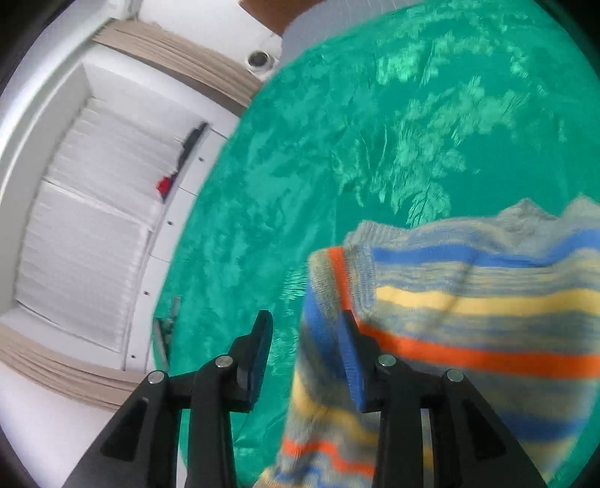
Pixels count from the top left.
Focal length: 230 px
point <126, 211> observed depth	186.4 cm
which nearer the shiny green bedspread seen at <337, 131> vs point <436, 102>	point <436, 102>
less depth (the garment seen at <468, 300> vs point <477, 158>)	the garment seen at <468, 300>
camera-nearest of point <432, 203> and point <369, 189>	point <432, 203>
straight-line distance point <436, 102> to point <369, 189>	11.5 cm
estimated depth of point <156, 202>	203.8 cm
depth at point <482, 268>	9.4 cm
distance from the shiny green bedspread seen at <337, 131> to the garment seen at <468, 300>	23.5 cm
